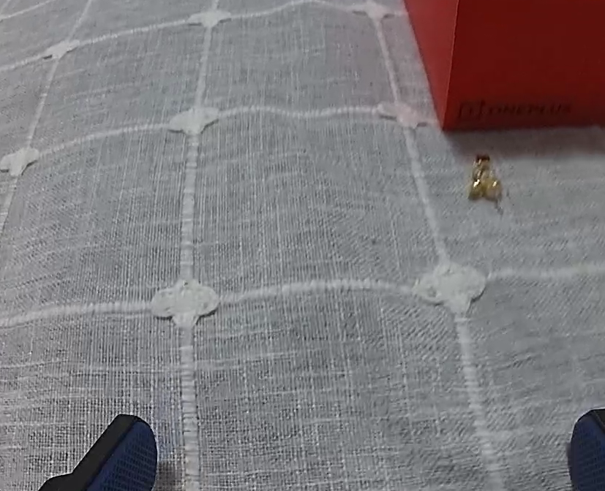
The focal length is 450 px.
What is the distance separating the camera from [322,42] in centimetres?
19.8

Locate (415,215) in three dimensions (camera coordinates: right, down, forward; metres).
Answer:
(0.032, -0.009, 0.148)

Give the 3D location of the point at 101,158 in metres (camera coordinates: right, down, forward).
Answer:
(-0.069, -0.030, 0.172)

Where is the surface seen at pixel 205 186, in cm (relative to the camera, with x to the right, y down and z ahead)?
(-3.0, -1.8, 16.1)

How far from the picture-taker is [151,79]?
19.5cm

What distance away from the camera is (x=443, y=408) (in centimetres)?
11.6

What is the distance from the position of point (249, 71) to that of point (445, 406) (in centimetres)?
13.7

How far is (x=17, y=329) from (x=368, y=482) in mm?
105

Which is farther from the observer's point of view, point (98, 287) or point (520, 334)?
point (98, 287)

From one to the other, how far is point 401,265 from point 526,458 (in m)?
0.059

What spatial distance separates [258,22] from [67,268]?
128 millimetres

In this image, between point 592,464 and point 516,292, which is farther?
point 516,292

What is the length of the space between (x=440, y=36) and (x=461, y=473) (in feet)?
0.422

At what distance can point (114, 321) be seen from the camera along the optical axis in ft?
0.450

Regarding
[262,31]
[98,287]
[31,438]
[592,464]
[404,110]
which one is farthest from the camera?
[262,31]

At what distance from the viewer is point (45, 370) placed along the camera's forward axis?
0.427 feet

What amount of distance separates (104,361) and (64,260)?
0.038 m

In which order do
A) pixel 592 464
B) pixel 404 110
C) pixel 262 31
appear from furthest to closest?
1. pixel 262 31
2. pixel 404 110
3. pixel 592 464

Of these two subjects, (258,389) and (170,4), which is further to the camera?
(170,4)

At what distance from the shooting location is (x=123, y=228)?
0.506 ft

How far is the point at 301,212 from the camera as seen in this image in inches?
5.95

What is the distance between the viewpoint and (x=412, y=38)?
0.199 metres

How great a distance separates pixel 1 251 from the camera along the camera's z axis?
6.09 inches
